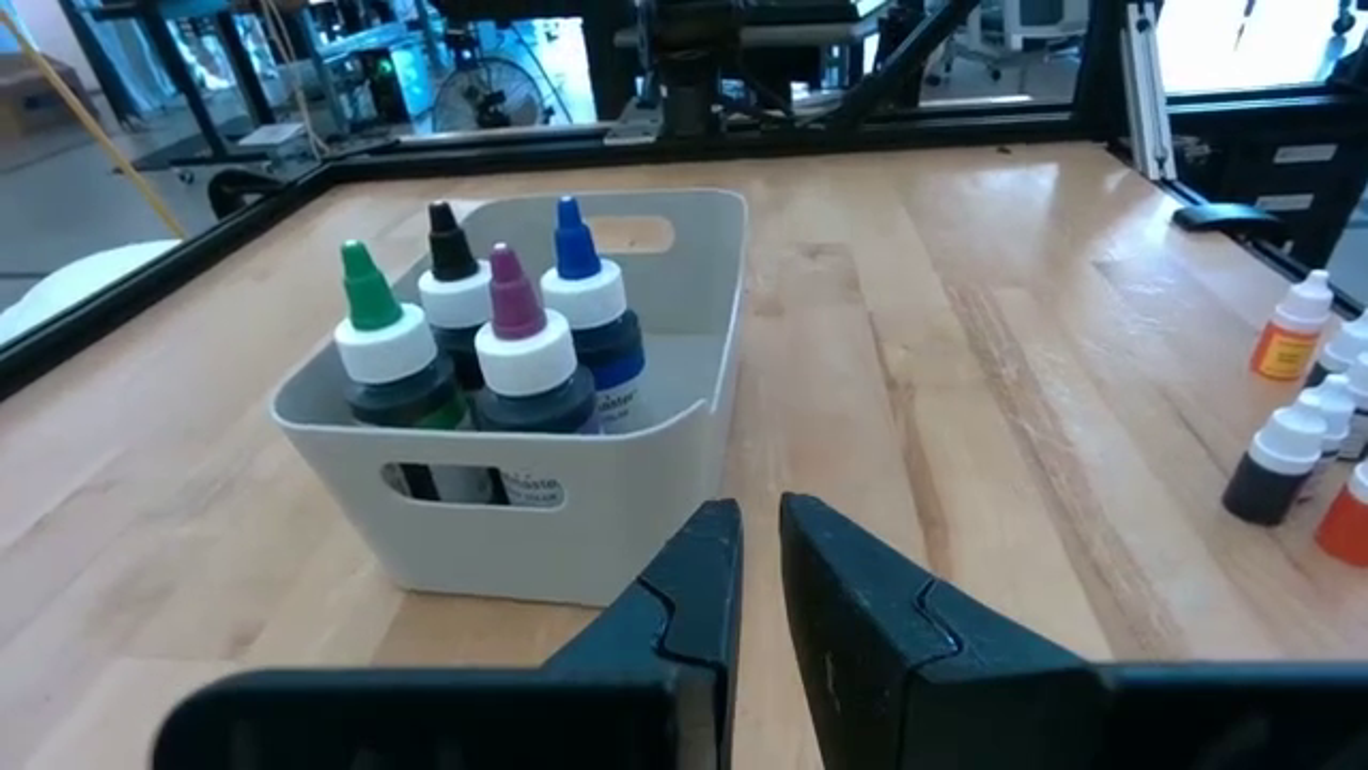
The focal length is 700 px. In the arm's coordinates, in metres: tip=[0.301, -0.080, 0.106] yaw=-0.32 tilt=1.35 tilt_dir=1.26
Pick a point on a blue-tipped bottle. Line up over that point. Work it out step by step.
Blue-tipped bottle: pixel (582, 285)
Where the gripper would land: below the picture
Offset right in the picture ≈ -0.046 m
Offset up in the picture ≈ 0.128 m
Picture right, in the arm's axes = (cos(yaw), sin(yaw)) = (cos(-0.32), sin(-0.32)) = (0.949, -0.315)
Picture up, in the arm's axes = (-sin(yaw), cos(yaw)) = (0.315, 0.949)
Move = offset right * picture right + offset up * picture up = -0.046 * (0.949, -0.315) + 0.128 * (0.315, 0.949) = (-0.003, 0.136) m
Target = tip + move = (0.301, -0.080) + (-0.003, 0.136) = (0.298, 0.056) m
Distance to move = sqrt((-0.003)^2 + 0.136^2) = 0.136 m
Already lined up (within 0.02 m)? 0.136 >= 0.02, so no
